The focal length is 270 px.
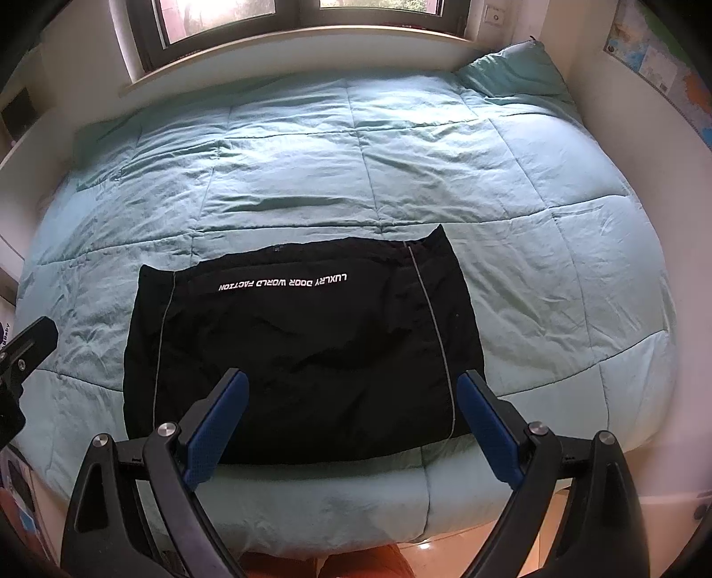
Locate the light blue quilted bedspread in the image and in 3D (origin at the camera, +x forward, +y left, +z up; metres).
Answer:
[356,155], at (0.576, -0.003, 0.324)

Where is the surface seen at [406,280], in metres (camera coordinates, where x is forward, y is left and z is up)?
(0.384, -0.072, 0.021)

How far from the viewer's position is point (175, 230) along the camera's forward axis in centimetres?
47.1

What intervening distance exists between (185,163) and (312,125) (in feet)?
1.151

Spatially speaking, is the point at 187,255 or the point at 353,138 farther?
the point at 353,138

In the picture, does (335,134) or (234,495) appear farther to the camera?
(335,134)

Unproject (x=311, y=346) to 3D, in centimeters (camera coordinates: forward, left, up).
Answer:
(32.5, 5.3, -6.1)

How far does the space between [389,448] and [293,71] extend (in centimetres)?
103.9

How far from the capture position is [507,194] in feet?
1.636

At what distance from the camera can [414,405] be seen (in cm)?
30.1

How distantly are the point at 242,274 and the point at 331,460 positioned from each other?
268mm

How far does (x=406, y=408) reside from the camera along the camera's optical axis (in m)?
0.299

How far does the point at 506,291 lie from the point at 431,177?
0.290 metres

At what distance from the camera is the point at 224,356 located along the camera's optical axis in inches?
12.77

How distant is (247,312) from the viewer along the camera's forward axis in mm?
334

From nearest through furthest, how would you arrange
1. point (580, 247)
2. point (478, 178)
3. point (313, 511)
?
point (313, 511) → point (580, 247) → point (478, 178)

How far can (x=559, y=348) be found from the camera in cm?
35.5

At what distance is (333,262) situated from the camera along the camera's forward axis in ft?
1.228
